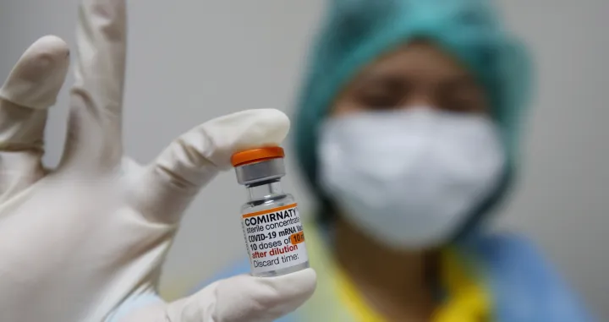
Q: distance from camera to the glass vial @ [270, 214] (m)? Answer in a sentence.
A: The camera is 0.179 m from the glass vial @ [270, 214].
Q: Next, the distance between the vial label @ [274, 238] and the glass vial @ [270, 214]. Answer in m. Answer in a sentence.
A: They're about 0.007 m apart.
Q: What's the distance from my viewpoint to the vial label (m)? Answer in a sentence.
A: The vial label sits about 0.179 m away.
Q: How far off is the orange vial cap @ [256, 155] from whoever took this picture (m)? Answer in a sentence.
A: It's 0.183 m away.
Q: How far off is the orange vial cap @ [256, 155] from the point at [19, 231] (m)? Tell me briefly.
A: About 0.079 m apart.
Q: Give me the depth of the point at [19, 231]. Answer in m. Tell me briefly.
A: 0.199 m or so.
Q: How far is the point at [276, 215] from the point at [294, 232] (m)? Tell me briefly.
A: Looks like 0.007 m.
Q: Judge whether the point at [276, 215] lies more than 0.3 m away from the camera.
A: No.
